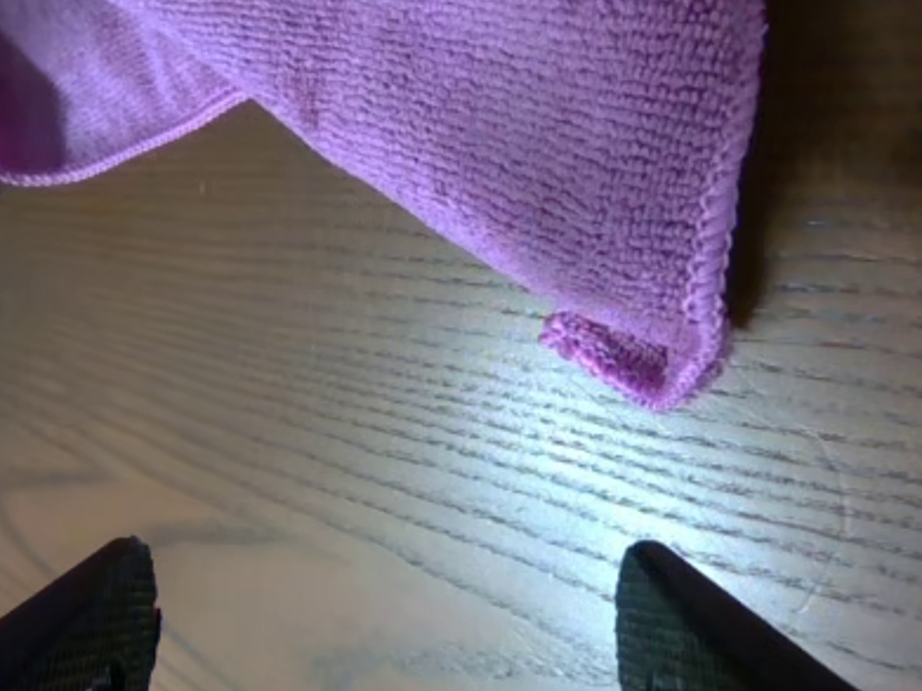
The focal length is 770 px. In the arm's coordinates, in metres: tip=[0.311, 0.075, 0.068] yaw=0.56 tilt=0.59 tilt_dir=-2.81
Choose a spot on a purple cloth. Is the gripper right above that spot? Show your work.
Purple cloth: at (498, 45)
Where the gripper would land: (595, 389)
Gap right in the image ≈ -0.017 m
Gap up in the image ≈ 0.067 m
Image right, in the arm's axes = (cos(yaw), sin(yaw)) = (cos(0.56), sin(0.56)) = (0.847, 0.531)
Image up, in the arm's axes = (-sin(yaw), cos(yaw)) = (-0.531, 0.847)
Move = gap right · image right + gap up · image up = -0.017 · (0.847, 0.531) + 0.067 · (-0.531, 0.847) = (-0.050, 0.048) m
Target = tip + move = (0.311, 0.075) + (-0.050, 0.048) = (0.261, 0.123) m
Length of the move = √((-0.050)² + 0.048²) = 0.069 m
Lined up (within 0.02 m)? 0.069 ≥ 0.02, so no
